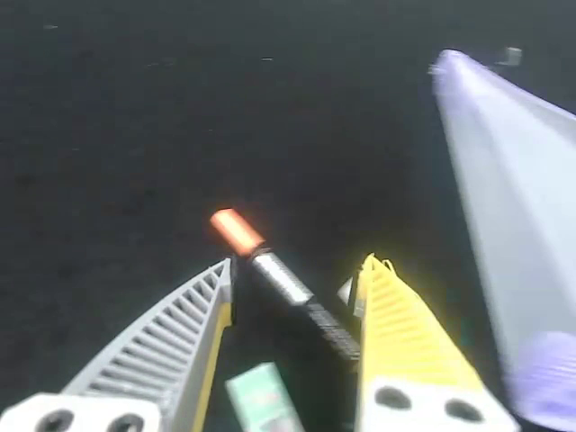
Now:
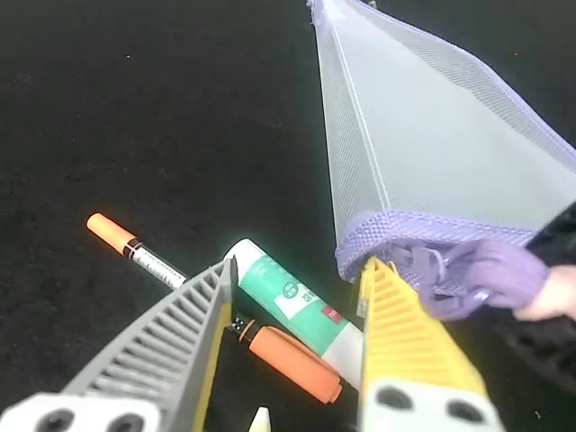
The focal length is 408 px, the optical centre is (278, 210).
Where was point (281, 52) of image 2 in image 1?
[405, 73]
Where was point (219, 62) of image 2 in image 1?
[342, 73]
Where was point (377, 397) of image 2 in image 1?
on the gripper
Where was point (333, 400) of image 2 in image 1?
out of view
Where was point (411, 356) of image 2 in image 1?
on the gripper
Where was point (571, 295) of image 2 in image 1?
out of view
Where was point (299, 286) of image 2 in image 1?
hidden
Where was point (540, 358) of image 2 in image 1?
on the gripper
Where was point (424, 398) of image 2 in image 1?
on the gripper
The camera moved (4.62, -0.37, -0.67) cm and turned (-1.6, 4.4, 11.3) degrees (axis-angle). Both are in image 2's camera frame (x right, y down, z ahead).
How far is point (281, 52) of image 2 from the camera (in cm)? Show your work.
Match in image 1: (405, 73)
Lens distortion: small
Without the rotation = (405, 73) rotated by (1.6, -4.4, -11.3) degrees = (343, 44)
Shift in x = 343 - 281 = 62 px
Pixels from centre = 343 - 278 = 65 px
Depth = (focal length * move right - pixels from centre * move ahead) / shift = (408 * 4.62 - 65 * (-0.67)) / 62 = (1884.96 - (-43.55)) / 62 = 1928.51 / 62 = 31.1 cm
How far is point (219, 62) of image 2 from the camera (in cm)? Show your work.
Match in image 1: (342, 73)
Lens distortion: small
Without the rotation = (342, 73) rotated by (1.6, -4.4, -11.3) degrees = (282, 54)
Shift in x = 282 - 219 = 63 px
Pixels from centre = 282 - 278 = 4 px
Depth = (focal length * move right - pixels from centre * move ahead) / shift = (408 * 4.62 - 4 * (-0.67)) / 63 = (1884.96 - (-2.68)) / 63 = 1887.64 / 63 = 30.0 cm
